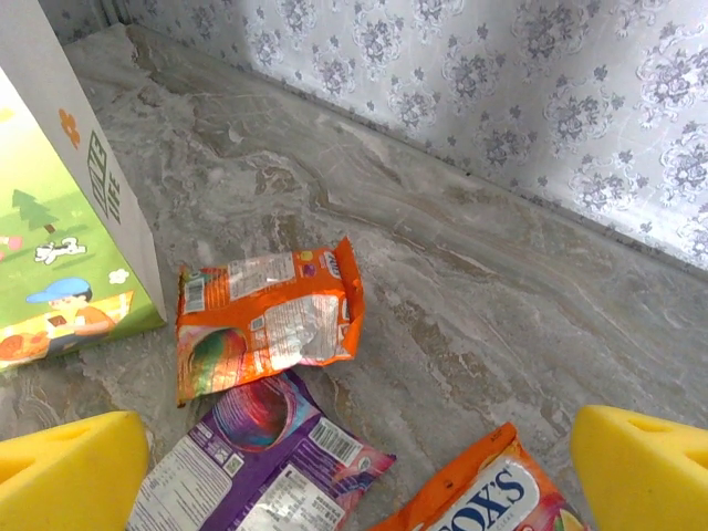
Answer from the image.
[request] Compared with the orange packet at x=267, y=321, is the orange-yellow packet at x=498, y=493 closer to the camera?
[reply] yes
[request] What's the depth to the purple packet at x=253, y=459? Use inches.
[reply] 11.3
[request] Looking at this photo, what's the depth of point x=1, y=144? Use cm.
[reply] 20.6
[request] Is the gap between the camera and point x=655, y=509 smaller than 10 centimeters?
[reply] yes
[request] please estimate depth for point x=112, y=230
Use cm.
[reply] 28.0
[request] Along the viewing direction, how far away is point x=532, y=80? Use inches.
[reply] 16.6
